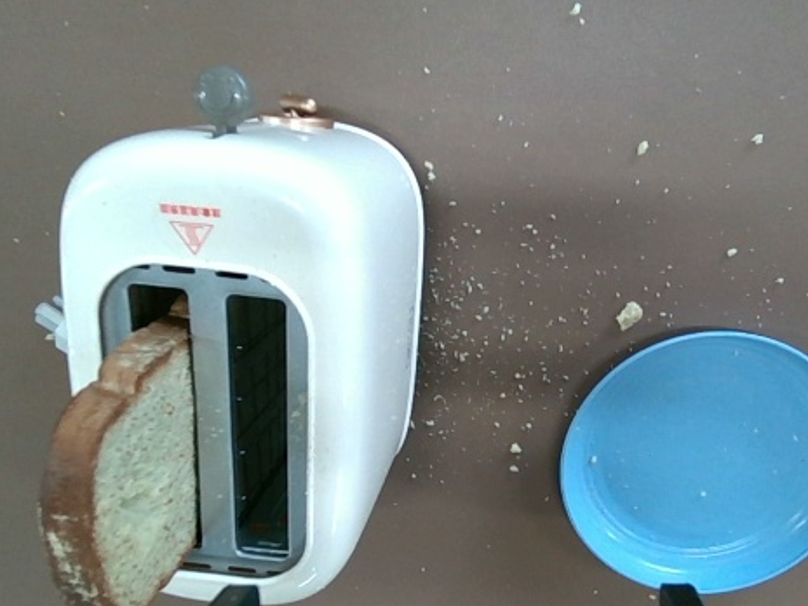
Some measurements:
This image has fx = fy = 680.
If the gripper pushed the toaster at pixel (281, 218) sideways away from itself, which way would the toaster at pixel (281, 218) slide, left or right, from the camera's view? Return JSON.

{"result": "left"}

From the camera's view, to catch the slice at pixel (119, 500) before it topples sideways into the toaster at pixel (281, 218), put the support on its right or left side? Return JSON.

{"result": "right"}

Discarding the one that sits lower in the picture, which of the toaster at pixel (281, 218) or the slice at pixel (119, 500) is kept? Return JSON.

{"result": "the toaster"}

